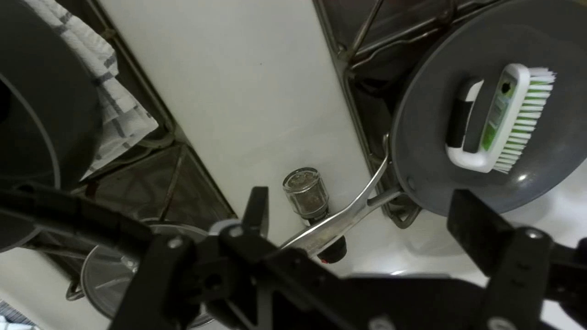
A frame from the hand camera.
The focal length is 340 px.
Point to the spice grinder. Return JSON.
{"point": [306, 197]}
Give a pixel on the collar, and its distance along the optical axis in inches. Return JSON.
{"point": null, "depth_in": null}
